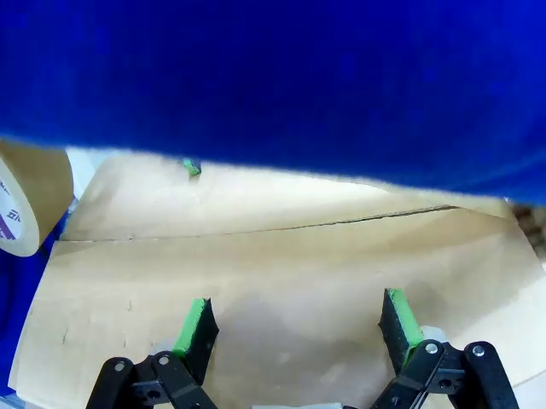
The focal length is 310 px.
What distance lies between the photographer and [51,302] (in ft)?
0.559

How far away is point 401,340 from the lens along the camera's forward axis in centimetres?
10.3

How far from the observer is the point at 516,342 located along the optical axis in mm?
111

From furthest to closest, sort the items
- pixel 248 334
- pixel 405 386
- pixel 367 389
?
pixel 248 334
pixel 367 389
pixel 405 386

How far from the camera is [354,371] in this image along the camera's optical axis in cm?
12.3

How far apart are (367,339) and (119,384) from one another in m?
0.109

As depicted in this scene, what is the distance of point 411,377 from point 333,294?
0.275 feet

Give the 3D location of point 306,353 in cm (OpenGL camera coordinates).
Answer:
(1.6, -6.8, -13.4)

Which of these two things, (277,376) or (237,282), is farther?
(237,282)

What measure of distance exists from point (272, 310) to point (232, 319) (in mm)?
21

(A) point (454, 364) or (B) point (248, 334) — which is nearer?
(A) point (454, 364)

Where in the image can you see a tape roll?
(21, 204)

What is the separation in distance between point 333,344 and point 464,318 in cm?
6.9

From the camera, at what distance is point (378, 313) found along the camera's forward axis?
144mm

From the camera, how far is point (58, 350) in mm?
140

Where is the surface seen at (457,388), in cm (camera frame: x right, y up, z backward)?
(6.0, -5.8, -7.6)

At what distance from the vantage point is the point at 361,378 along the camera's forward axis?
0.394 feet

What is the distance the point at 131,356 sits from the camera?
138mm
